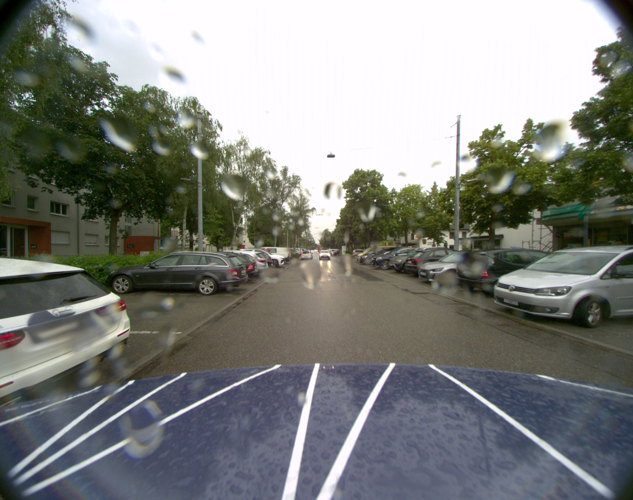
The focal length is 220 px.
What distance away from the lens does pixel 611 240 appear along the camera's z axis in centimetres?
1681

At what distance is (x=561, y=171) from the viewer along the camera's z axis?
11.0 m

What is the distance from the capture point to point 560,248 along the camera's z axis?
1881 centimetres

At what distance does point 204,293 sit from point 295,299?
9.92 feet

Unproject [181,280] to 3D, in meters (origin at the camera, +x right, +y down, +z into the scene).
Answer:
(-4.52, 0.93, 7.38)

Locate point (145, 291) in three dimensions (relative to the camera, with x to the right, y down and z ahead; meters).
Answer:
(-5.69, 1.28, 7.34)

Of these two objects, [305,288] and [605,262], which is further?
[305,288]

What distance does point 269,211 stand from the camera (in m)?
35.1

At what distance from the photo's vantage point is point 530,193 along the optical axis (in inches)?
586

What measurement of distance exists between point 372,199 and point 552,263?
24.1 meters

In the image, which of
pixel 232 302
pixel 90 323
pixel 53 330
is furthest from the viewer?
pixel 232 302

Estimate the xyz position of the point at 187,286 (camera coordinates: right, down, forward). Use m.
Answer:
(-4.33, 1.11, 7.37)

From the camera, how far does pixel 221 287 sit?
7.43 meters

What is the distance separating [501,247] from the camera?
94.3 ft

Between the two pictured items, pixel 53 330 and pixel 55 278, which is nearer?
pixel 53 330

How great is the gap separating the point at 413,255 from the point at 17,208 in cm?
2886

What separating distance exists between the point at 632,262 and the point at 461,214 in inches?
577

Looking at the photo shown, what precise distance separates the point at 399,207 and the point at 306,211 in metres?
19.1

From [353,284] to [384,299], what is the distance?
10.2ft

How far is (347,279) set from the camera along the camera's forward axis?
40.6 ft

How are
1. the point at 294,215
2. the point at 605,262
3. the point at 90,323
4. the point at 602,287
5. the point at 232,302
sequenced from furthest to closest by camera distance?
the point at 294,215
the point at 232,302
the point at 605,262
the point at 602,287
the point at 90,323

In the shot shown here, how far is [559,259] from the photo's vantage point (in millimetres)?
5651
